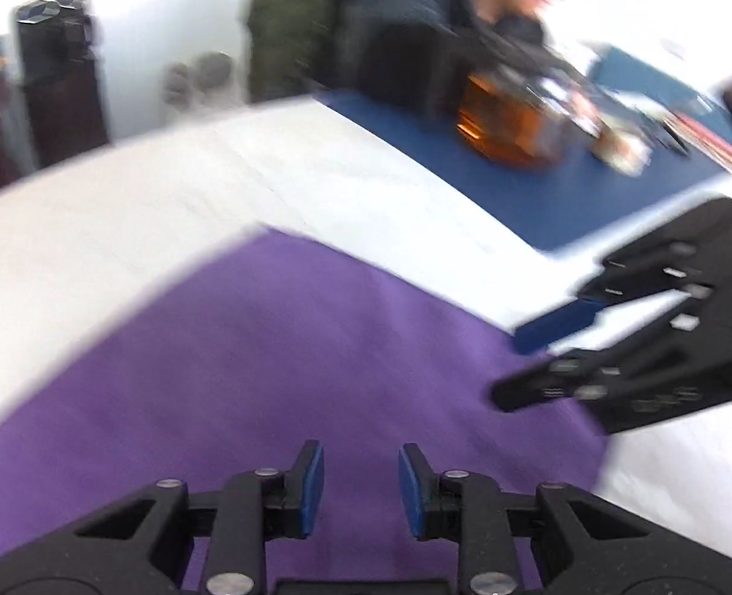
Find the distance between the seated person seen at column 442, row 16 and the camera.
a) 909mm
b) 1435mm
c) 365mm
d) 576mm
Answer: d
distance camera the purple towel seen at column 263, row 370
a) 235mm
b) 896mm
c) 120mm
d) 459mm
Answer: a
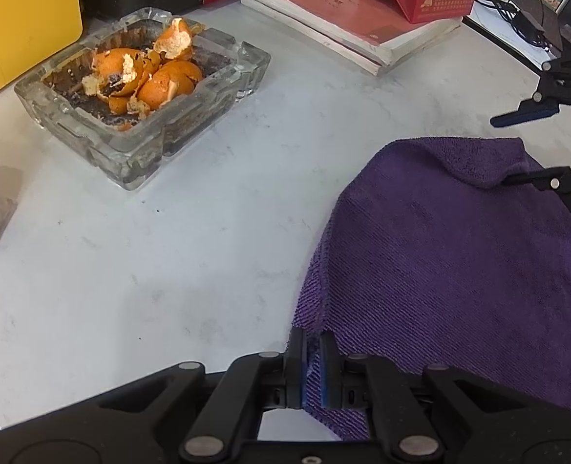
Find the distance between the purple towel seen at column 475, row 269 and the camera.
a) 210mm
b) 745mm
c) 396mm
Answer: a
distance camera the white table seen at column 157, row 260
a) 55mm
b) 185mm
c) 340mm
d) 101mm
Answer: b
